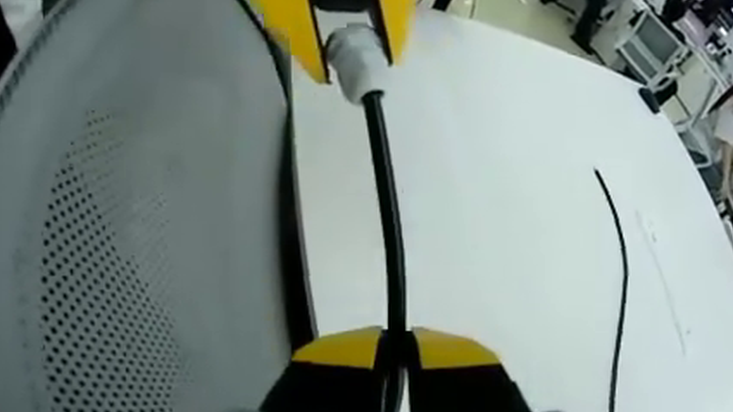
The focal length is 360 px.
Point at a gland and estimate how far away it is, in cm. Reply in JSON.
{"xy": [349, 62], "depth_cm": 12.2}
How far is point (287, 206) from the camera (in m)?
0.332
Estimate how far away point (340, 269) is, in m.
0.305
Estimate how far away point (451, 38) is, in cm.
61.2
